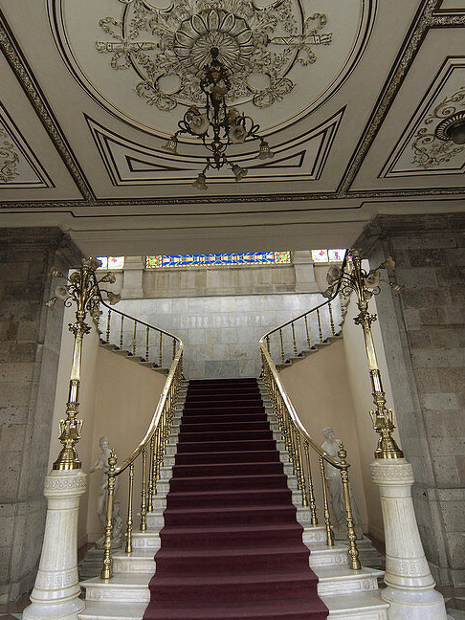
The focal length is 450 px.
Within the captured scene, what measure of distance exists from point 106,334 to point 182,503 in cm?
428

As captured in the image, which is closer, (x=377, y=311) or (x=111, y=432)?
(x=377, y=311)

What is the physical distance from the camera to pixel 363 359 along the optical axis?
7237mm

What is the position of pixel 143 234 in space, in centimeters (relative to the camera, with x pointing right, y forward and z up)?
(-124, 612, 106)

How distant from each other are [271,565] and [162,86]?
13.4 feet

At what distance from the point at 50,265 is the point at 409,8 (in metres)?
4.88

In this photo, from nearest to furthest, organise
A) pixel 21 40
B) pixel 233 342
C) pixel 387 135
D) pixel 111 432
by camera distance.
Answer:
pixel 21 40, pixel 387 135, pixel 111 432, pixel 233 342

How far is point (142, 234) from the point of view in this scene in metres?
6.12

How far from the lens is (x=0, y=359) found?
5419 mm

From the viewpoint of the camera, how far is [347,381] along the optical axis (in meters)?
8.39

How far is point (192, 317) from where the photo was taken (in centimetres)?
1085

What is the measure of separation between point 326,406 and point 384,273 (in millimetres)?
3333

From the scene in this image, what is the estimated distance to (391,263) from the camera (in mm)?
3865

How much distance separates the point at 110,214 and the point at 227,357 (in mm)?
5550

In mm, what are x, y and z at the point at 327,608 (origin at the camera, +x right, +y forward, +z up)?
(655, 3282, -2038)

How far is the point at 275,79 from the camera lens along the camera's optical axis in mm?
3685

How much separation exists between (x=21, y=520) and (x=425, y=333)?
4985 millimetres

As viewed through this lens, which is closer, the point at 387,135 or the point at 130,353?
the point at 387,135

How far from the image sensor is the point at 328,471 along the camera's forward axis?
19.5 feet

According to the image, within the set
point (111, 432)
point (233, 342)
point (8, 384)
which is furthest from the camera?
point (233, 342)

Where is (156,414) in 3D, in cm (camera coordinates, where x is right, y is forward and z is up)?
(-85, 509, -114)

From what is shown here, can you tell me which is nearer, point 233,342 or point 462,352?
point 462,352

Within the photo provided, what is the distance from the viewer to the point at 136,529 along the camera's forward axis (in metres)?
4.95
